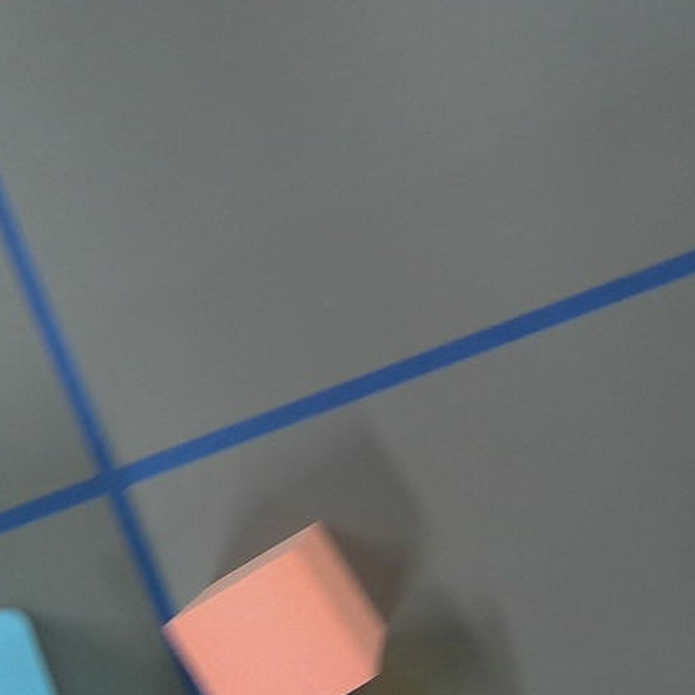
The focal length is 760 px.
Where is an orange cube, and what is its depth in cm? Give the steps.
Position in the image: (280, 638)
Endpoints: (201, 687), (361, 588)
Apparent size = sqrt((361 - 201)^2 + (687 - 588)^2) = 188 px
Physical size: about 8.0 cm
Depth = focal length * physical size / apparent size = 760 * 8.0 / 188 = 32.3 cm
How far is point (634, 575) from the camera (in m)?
0.34
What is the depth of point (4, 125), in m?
0.36
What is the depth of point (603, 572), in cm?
34.5
